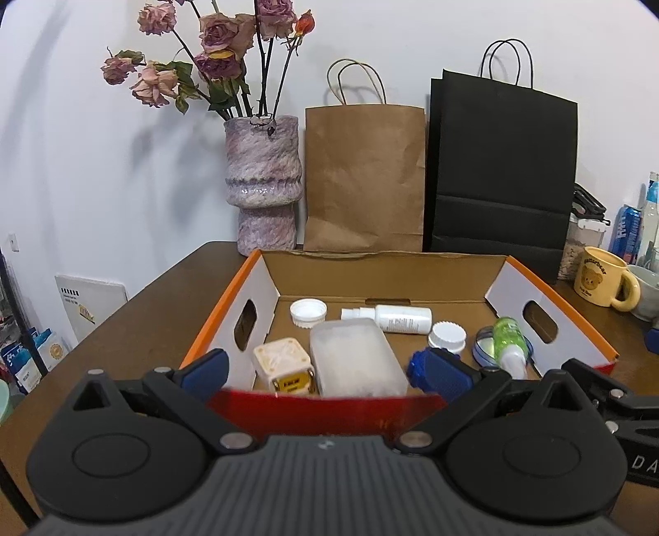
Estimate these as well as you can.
nearer to lens (the cream square jar @ (283,364) / the orange-edged cardboard box @ (263,285)):
The cream square jar.
Euclidean distance the white spray bottle @ (395,318) to the cream square jar @ (283,364):
13.6 centimetres.
the frosted plastic container @ (355,358) distance from the green bottle @ (508,340):
13.6 centimetres.
estimated depth of the white spray bottle @ (395,318):
31.7 centimetres.
farther from viewpoint the brown paper bag @ (364,177) vs the white cap @ (307,312):
The brown paper bag.
distance from the white cap @ (307,312) to the point at (233,78):
34.4 centimetres.
